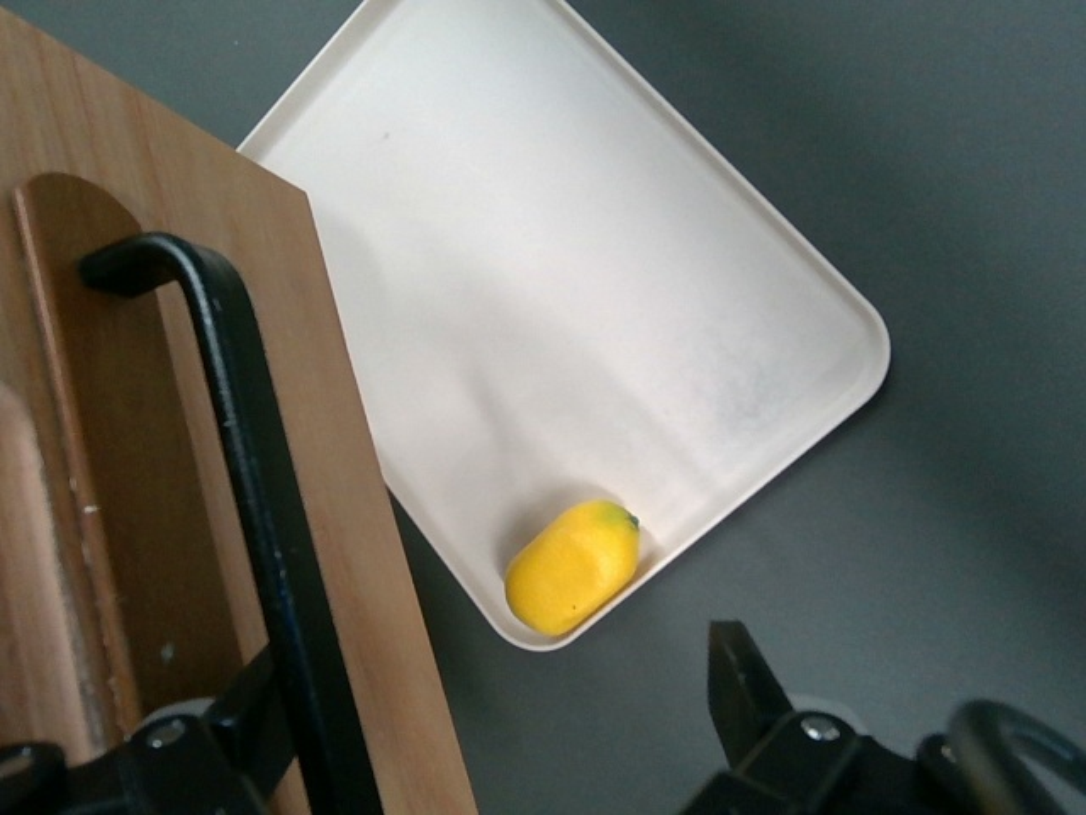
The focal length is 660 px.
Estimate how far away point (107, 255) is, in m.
0.136
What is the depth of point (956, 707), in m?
0.320
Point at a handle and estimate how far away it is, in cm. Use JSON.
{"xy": [145, 262], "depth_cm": 13.5}
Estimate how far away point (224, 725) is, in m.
0.105
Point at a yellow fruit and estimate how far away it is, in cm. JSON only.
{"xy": [579, 561], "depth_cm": 32.8}
